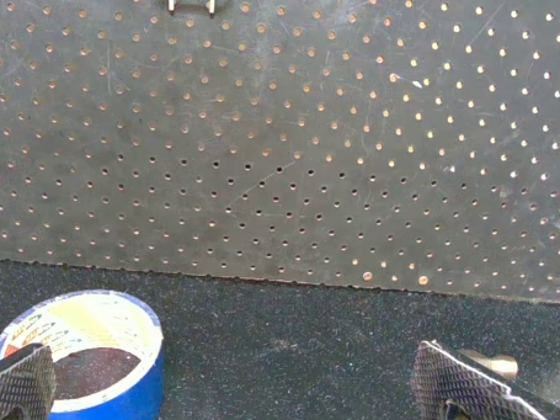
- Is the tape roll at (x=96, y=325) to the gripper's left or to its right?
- Left.
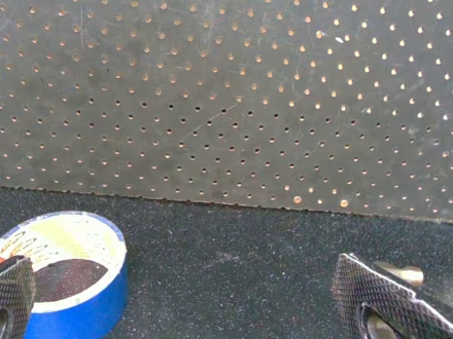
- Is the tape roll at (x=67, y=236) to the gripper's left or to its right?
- Left.
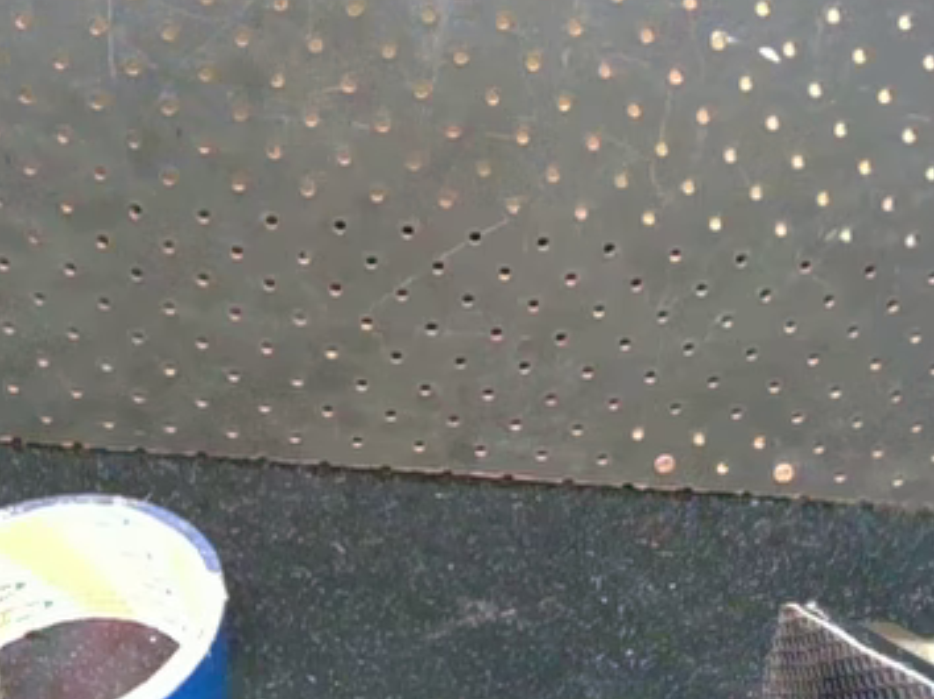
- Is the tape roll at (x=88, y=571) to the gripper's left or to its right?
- Left.
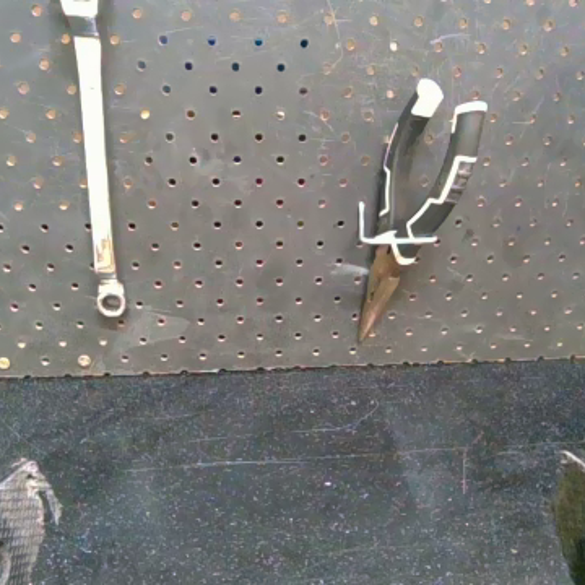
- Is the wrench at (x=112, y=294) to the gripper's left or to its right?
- Left.
